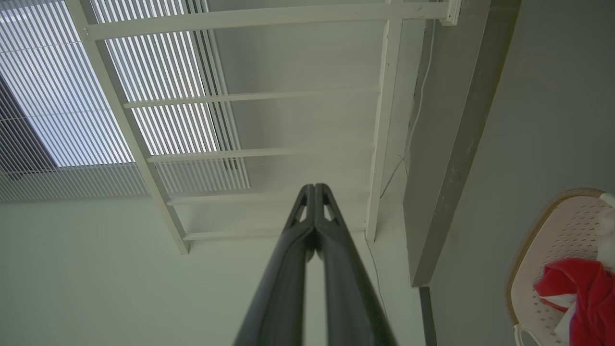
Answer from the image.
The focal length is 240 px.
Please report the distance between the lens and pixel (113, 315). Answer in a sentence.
From where the picture was taken, pixel (113, 315) is about 1.015 meters away.

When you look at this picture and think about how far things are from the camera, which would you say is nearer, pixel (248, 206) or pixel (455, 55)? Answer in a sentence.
In the depth comparison of pixel (248, 206) and pixel (455, 55), the closer one is pixel (455, 55).

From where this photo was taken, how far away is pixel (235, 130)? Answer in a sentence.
The camera depth at pixel (235, 130) is 0.883 meters.

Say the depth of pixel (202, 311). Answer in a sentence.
From the look of it, pixel (202, 311) is 1.011 meters from the camera.

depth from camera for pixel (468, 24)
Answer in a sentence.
The z-distance from the camera to pixel (468, 24) is 0.574 meters.

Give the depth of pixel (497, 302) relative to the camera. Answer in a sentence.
Pixel (497, 302) sits 0.622 meters from the camera.

